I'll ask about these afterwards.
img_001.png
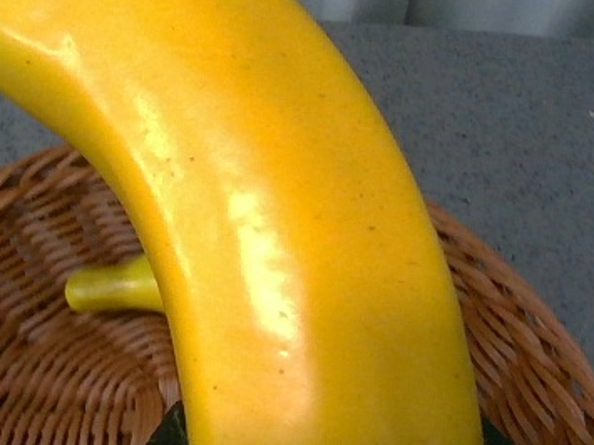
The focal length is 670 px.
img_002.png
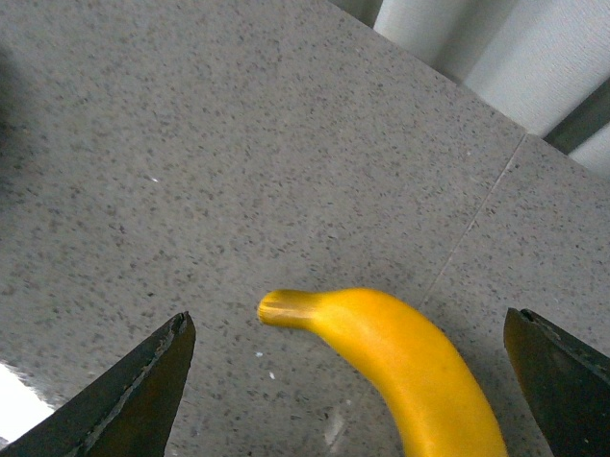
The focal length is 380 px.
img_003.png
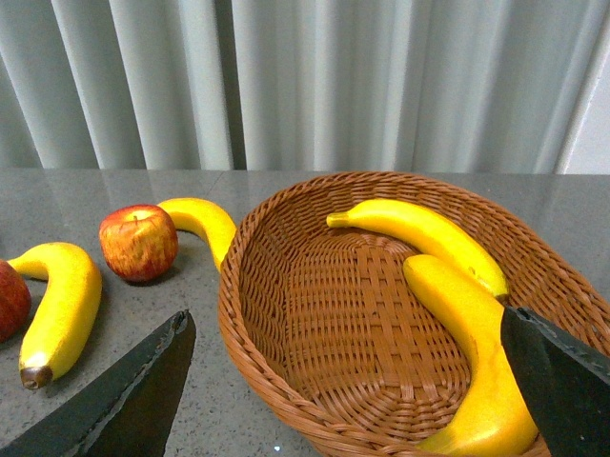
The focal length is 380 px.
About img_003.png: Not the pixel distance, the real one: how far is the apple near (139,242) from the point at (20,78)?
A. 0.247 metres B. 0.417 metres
B
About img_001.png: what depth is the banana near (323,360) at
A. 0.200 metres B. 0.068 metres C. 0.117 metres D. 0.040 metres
B
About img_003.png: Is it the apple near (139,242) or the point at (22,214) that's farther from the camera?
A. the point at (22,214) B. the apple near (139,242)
A
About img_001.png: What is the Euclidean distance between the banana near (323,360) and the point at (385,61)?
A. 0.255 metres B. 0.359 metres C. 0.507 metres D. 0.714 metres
B
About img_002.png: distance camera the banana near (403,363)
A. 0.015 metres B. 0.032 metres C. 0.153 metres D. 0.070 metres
C
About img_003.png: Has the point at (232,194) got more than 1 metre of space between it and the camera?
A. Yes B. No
B
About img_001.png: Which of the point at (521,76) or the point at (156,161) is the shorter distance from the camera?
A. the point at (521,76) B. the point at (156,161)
B
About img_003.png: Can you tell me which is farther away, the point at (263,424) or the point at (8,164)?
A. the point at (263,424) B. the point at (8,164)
B
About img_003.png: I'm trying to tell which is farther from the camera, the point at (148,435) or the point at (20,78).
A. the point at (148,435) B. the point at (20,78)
B
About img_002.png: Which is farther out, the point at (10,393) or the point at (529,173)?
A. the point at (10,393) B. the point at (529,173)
B
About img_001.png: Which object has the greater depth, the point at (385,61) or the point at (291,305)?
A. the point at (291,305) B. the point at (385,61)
B
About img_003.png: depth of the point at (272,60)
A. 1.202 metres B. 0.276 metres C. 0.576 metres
C
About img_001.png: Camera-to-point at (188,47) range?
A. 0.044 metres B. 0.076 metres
B
